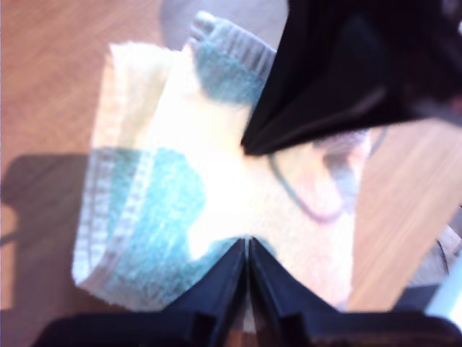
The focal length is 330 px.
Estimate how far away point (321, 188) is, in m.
0.162
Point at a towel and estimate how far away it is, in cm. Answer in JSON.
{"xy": [183, 193], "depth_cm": 13.1}
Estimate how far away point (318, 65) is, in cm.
12.3
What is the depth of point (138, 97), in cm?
13.8
